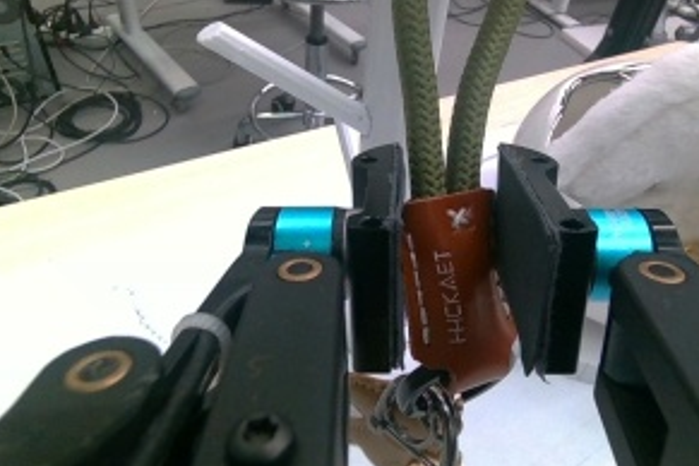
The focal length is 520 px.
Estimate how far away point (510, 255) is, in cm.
9.8
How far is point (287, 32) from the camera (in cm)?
183.7
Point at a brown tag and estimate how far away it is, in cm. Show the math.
Position in the image: (457, 313)
Edge pixels: (439, 198), (471, 388)
Span in pixels = √((471 − 439)² + (388 − 198)²) = 193 px
Real span ≈ 3.9 cm
Distance from the camera = focal length × real span / span in pixels = 520 × 3.9 / 193 = 10.5 cm
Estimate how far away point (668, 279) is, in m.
0.073
